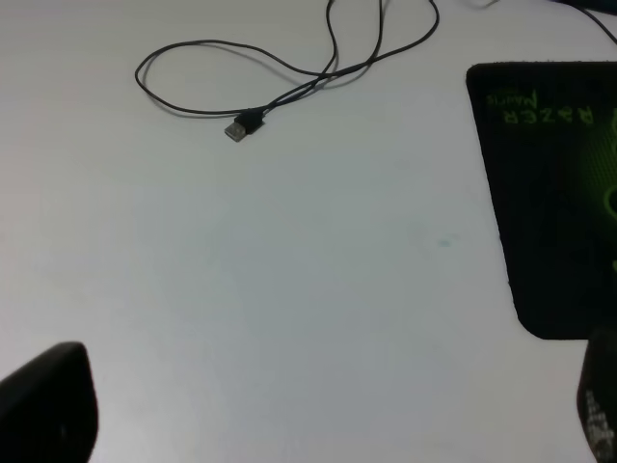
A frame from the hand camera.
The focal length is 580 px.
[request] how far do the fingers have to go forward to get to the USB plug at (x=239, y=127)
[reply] 13.8 inches.
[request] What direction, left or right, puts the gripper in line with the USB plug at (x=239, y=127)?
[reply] Left.
